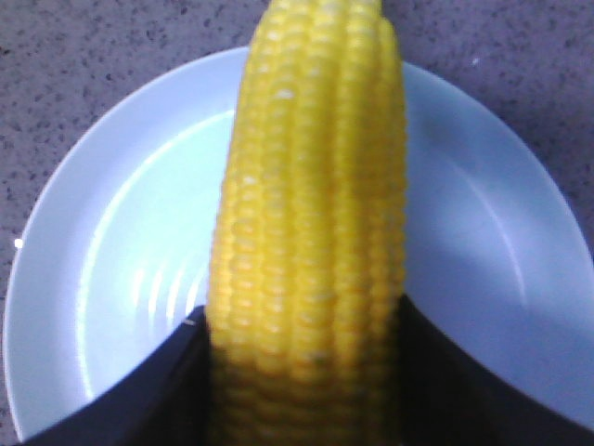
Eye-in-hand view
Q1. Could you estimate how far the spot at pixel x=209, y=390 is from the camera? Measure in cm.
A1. Around 7.6 centimetres

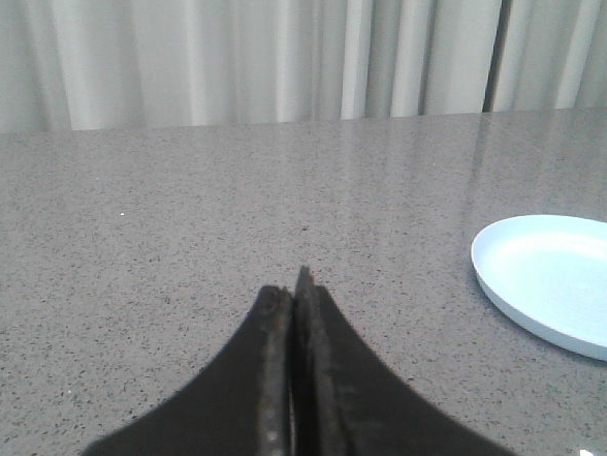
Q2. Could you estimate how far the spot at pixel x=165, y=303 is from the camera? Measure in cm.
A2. Around 39.8 centimetres

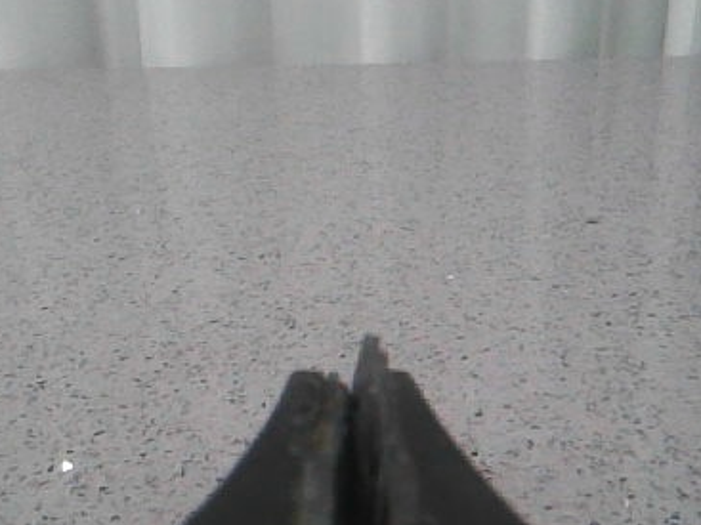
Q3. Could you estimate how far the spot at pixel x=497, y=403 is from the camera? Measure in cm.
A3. Around 28.8 centimetres

